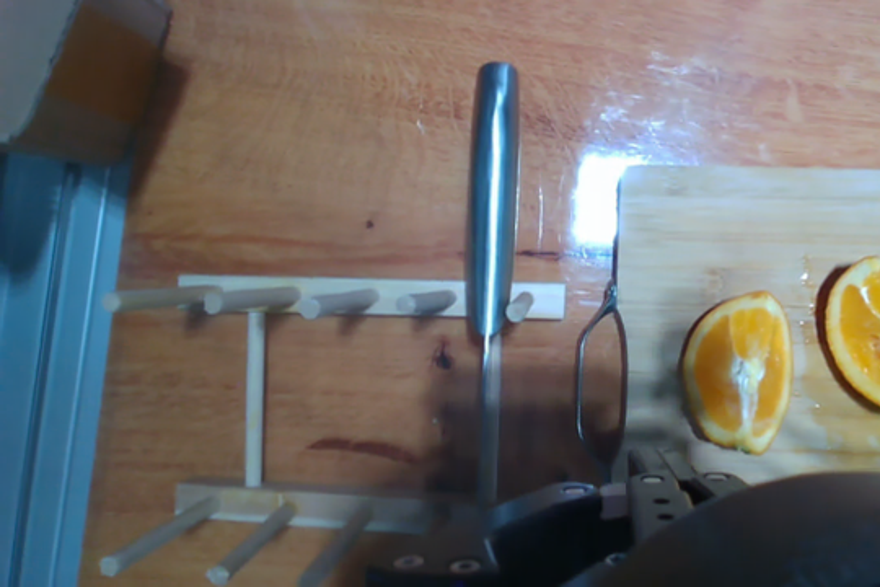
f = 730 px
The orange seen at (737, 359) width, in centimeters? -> 5 cm, roughly.
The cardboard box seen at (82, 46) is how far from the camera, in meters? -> Roughly 0.35 m.
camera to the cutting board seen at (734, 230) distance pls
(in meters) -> Maybe 0.39 m.
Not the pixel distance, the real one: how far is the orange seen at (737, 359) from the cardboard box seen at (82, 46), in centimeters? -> My estimate is 35 cm.
